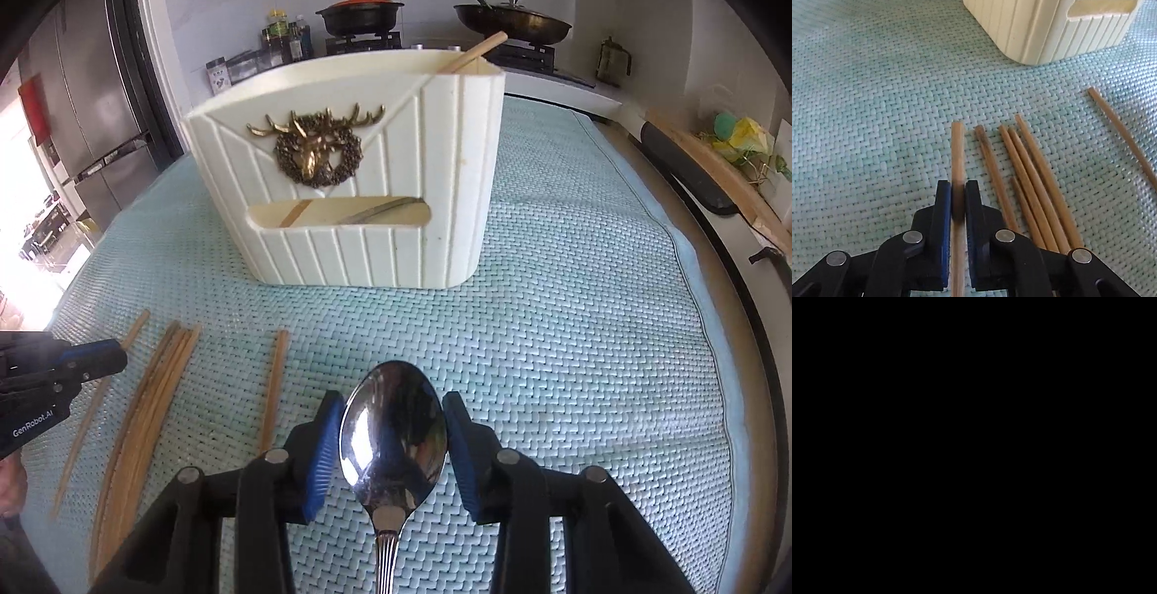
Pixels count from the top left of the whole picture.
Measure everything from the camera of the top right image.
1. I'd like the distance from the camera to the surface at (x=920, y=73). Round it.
7 in
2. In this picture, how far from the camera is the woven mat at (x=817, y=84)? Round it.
7 in
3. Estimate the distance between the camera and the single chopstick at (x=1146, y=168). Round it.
6 in
